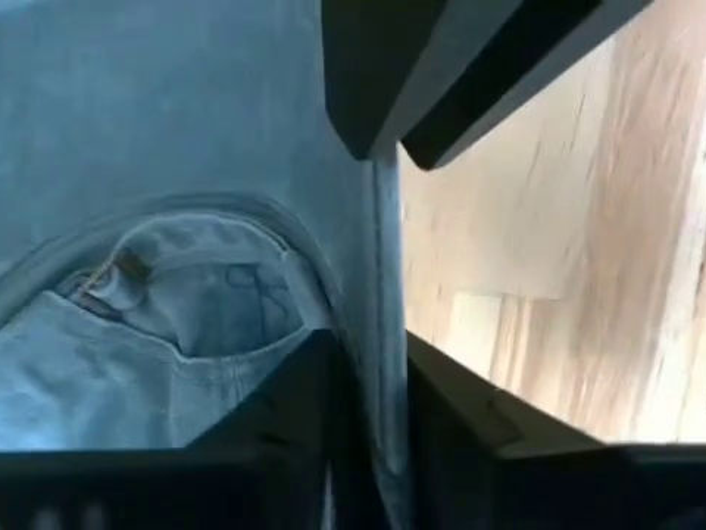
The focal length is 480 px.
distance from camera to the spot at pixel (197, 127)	14.9 cm
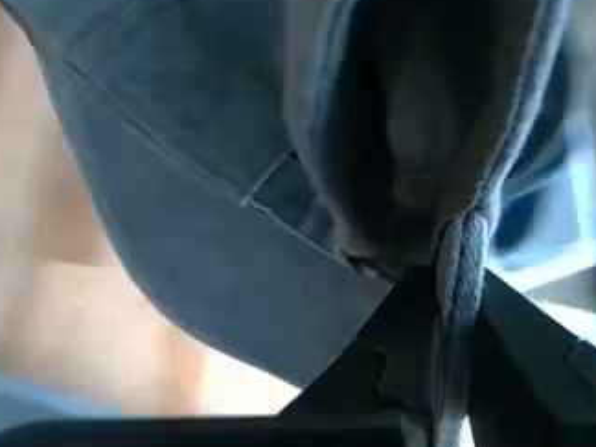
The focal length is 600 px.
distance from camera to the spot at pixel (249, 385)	41.4 cm
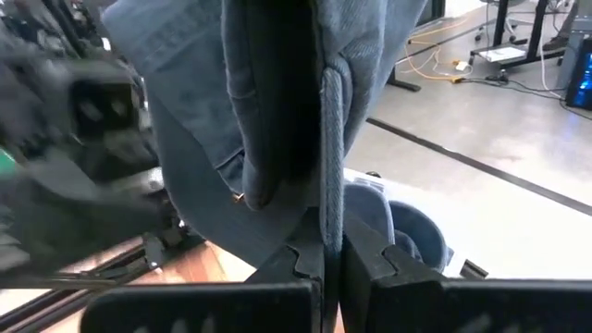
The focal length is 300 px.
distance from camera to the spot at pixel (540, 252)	135.4 cm
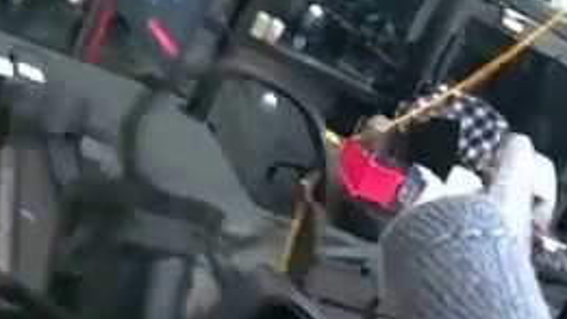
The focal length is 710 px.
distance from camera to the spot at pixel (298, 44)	397.3 cm
